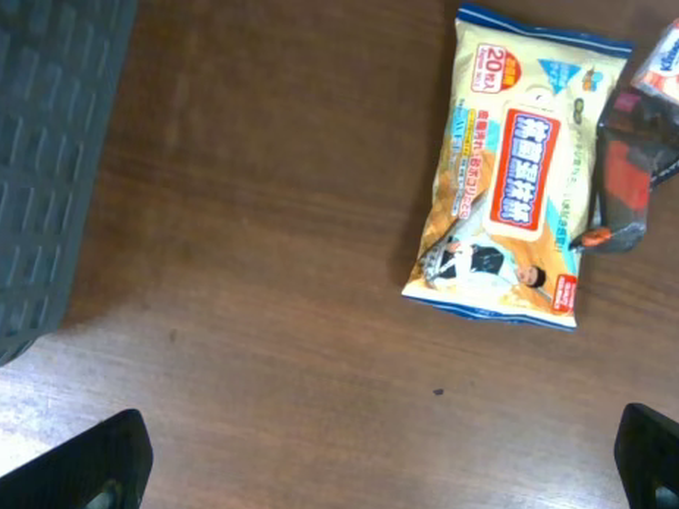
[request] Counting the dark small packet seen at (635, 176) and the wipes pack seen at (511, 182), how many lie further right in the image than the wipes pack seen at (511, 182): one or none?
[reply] one
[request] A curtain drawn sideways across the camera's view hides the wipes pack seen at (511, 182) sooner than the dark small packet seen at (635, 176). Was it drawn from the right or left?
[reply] left
